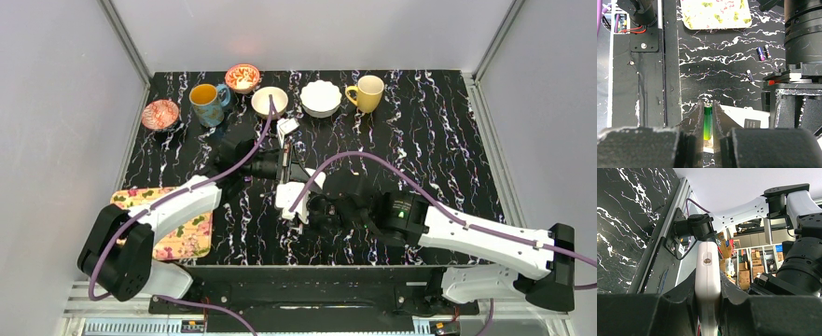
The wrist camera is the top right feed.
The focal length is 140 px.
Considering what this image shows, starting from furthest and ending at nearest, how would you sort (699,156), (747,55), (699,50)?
(747,55) → (699,50) → (699,156)

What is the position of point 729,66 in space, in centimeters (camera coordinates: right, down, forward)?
(5.9, -5.3, 41.3)

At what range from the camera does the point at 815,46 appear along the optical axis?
0.423ft

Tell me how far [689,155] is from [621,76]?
364 millimetres

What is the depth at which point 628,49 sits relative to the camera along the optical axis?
36.3 centimetres

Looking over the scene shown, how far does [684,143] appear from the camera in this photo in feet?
0.150

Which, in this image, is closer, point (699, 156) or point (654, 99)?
point (699, 156)

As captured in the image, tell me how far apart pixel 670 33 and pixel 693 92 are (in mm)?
186

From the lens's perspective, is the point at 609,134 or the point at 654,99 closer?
the point at 609,134

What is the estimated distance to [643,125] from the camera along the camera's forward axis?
33.9cm

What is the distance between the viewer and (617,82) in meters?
0.344

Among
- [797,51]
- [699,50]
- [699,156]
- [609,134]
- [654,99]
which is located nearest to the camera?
[609,134]

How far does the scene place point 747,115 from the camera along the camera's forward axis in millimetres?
149

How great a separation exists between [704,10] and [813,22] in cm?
35.9

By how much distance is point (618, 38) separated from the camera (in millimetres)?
363

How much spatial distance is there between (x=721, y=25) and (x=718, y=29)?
0.59 inches

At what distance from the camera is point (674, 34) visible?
0.403 m

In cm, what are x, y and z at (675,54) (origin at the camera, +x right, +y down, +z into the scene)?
(-9.5, -8.2, 39.2)

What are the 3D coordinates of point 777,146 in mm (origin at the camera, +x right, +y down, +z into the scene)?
(15, 14, 31)

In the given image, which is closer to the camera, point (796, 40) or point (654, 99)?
point (796, 40)

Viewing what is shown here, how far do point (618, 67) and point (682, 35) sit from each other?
0.189 m

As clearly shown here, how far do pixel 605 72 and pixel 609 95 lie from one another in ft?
0.195

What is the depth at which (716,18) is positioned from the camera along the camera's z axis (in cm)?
42.8
